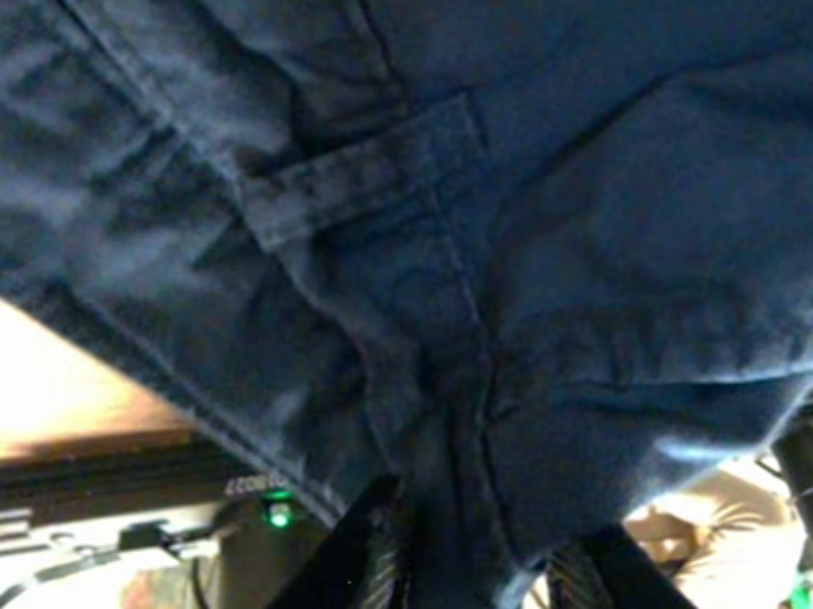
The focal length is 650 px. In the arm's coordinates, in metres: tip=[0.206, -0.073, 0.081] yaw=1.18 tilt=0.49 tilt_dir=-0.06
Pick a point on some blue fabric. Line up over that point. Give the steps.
Blue fabric: at (477, 192)
Spot straight below the gripper: (417, 160)
Offset right in the image ≈ 0.013 m
Offset up in the image ≈ -0.009 m
Image right, in the arm's axes = (cos(yaw), sin(yaw)) = (cos(1.18), sin(1.18)) = (0.381, 0.925)
Image up, in the arm's axes = (-sin(yaw), cos(yaw)) = (-0.925, 0.381)
Move = offset right * image right + offset up * image up = 0.013 * (0.381, 0.925) + (-0.009) * (-0.925, 0.381) = (0.013, 0.009) m
New position = tip + move = (0.206, -0.073) + (0.013, 0.009) = (0.219, -0.064) m
Length of the move = sqrt(0.013^2 + 0.009^2) = 0.016 m
Already lined up (within 0.02 m)? 0.016 < 0.02, so yes
